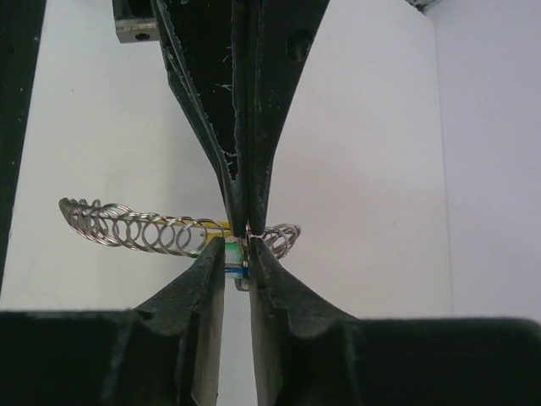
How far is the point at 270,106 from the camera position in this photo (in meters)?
0.12

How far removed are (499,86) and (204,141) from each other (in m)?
0.71

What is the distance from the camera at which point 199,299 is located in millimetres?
83

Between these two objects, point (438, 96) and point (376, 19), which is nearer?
point (376, 19)

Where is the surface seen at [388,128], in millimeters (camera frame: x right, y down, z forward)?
(198, -127, 634)

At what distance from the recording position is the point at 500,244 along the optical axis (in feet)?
2.12

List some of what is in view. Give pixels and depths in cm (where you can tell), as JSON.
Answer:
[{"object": "blue-headed key", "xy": [235, 258], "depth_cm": 15.3}, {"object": "chain", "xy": [141, 229]}]

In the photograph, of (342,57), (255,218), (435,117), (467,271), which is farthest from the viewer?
(435,117)

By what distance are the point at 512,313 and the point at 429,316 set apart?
0.408 feet

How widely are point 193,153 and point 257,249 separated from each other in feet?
0.94

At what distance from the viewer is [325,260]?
0.50 metres

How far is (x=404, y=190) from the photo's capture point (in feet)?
2.10

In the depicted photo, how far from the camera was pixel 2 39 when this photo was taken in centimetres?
29.2

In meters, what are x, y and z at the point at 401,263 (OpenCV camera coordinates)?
(0.209, 0.098, 0.605)

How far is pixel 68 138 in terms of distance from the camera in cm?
31.1

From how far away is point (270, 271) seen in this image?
0.10 meters

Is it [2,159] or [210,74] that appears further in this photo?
[2,159]

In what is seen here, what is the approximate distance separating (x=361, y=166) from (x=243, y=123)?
0.48m
